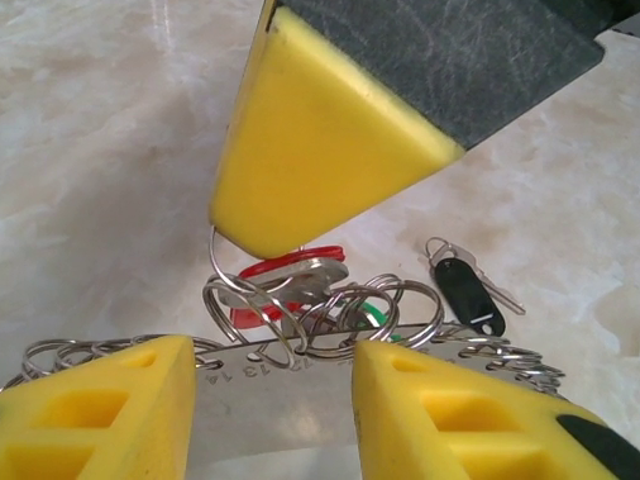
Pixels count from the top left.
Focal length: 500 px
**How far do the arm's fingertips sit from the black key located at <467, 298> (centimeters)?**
19 centimeters

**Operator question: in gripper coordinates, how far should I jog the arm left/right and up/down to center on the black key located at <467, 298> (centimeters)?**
right: 10 centimeters, then down: 10 centimeters

